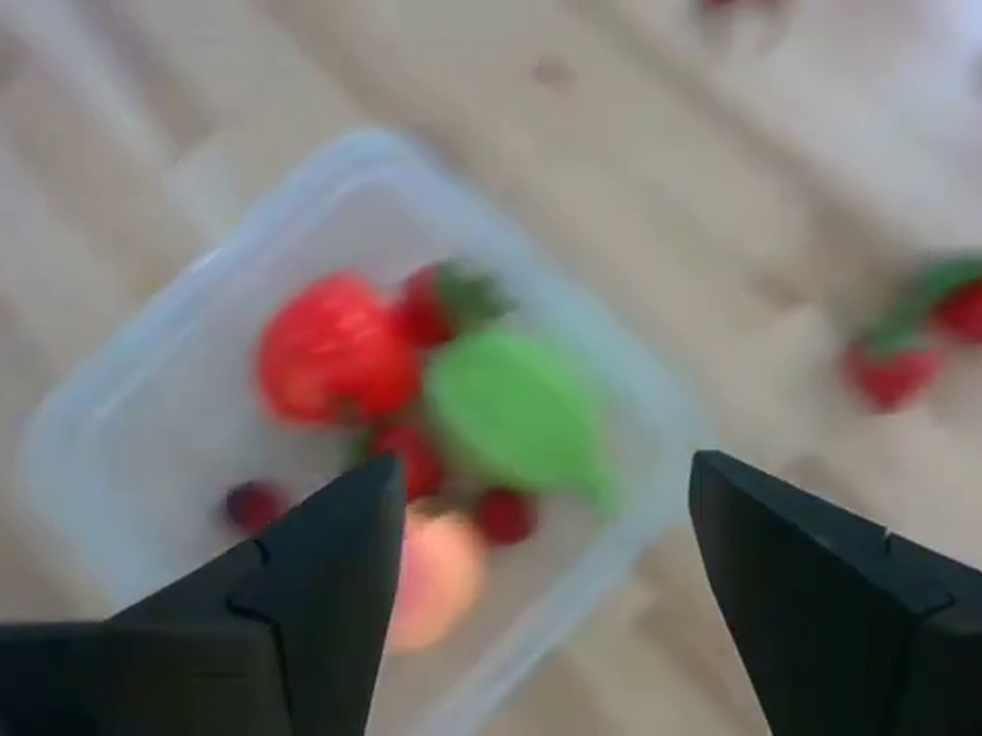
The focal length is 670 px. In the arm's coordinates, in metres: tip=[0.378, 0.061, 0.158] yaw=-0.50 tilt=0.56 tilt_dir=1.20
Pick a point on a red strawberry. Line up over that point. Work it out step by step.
Red strawberry: pixel (508, 508)
Spot straight below the gripper: (562, 489)
Offset right in the image ≈ -0.020 m
Offset up in the image ≈ -0.007 m
Image right, in the arm's axes = (cos(yaw), sin(yaw)) = (cos(-0.50), sin(-0.50)) = (0.878, -0.479)
Image up, in the arm's axes = (-sin(yaw), cos(yaw)) = (0.479, 0.878)
Move = offset right · image right + offset up · image up = -0.020 · (0.878, -0.479) + (-0.007) · (0.479, 0.878) = (-0.021, 0.003) m
Target = tip + move = (0.378, 0.061) + (-0.021, 0.003) = (0.357, 0.064) m
Distance to move = √((-0.021)² + 0.003²) = 0.021 m
Lined up to begin with (within 0.02 m)? 0.021 ≥ 0.02, so no
